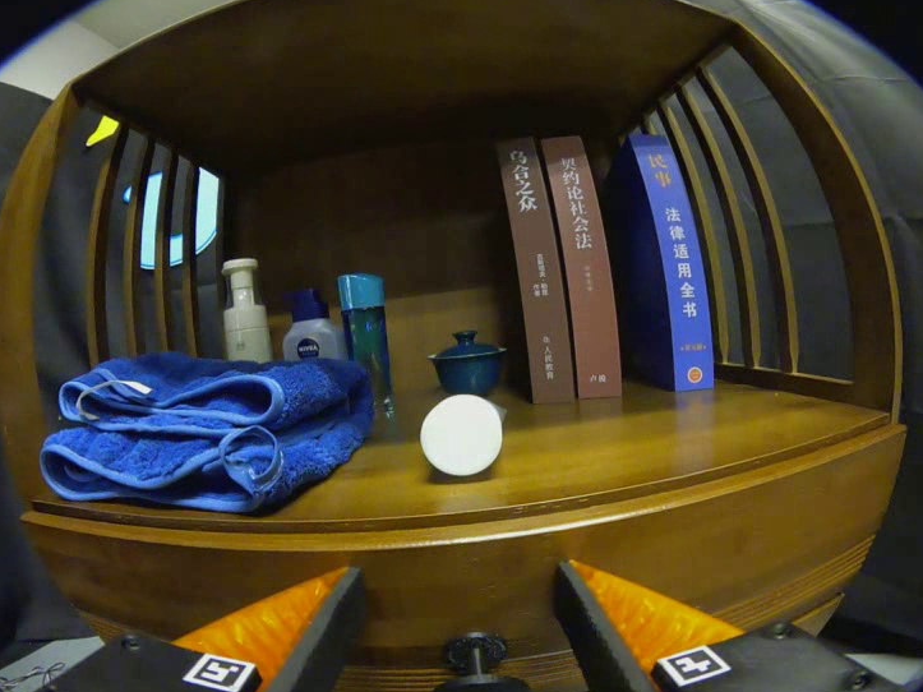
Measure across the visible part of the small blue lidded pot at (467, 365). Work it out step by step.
Real span ≈ 6.0 cm
Edge pixels: (443, 351), (497, 384)
Apparent span = √((497 - 443)² + (384 - 351)²) = 63 px
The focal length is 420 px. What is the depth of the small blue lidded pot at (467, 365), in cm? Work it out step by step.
Depth = focal length × real span / apparent span = 420 × 6.0 / 63 = 40.0 cm
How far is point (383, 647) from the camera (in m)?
0.137
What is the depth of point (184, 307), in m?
0.365
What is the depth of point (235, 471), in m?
0.142
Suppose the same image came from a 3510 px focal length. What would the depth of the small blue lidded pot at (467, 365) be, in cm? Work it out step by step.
Depth = focal length × real span / apparent span = 3510 × 6.0 / 63 = 334.3 cm
